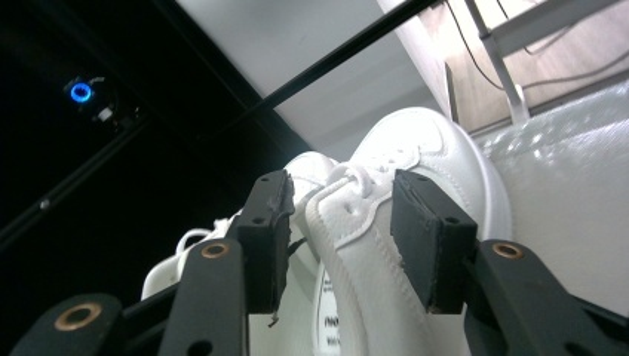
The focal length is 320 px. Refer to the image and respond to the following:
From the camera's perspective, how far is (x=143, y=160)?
1.21 metres

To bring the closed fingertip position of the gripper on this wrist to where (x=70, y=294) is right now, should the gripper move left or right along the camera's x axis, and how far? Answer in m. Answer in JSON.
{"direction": "left", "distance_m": 0.721}

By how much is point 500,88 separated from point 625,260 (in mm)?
1789

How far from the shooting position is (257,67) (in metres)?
1.59

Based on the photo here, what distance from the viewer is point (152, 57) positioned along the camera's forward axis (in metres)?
1.22

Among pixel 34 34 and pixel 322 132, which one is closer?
pixel 34 34

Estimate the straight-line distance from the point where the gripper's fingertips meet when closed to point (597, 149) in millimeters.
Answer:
170

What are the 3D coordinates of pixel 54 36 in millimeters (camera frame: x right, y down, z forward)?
(-905, -497, 1119)

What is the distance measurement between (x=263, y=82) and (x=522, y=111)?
3.963ft

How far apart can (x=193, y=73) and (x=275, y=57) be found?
44.5 centimetres

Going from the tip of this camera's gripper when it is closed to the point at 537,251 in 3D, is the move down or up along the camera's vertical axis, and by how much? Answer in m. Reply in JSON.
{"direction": "down", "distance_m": 0.030}

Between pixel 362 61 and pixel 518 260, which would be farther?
pixel 362 61

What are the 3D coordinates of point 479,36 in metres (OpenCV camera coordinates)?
(0.698, -0.591, 1.332)

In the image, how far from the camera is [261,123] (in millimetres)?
1308

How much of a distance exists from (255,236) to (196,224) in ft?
4.22

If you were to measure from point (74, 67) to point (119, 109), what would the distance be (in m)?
0.20

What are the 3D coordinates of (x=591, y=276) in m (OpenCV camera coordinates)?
(0.125, 0.044, 0.144)

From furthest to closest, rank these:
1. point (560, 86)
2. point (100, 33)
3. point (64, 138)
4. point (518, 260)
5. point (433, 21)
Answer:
point (433, 21)
point (560, 86)
point (100, 33)
point (64, 138)
point (518, 260)

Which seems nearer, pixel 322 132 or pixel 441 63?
pixel 322 132

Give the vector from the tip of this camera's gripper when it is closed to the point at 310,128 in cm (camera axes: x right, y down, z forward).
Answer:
(-1.9, -28.8, 169.7)

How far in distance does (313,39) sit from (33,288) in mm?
1328

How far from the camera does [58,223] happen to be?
37.74 inches

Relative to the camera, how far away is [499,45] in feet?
4.42

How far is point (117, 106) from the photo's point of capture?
1.19 m

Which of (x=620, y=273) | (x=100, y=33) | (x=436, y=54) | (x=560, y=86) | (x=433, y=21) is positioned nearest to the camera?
(x=620, y=273)

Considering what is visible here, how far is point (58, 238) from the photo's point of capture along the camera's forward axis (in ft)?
3.12

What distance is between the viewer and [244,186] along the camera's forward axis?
4.752 feet
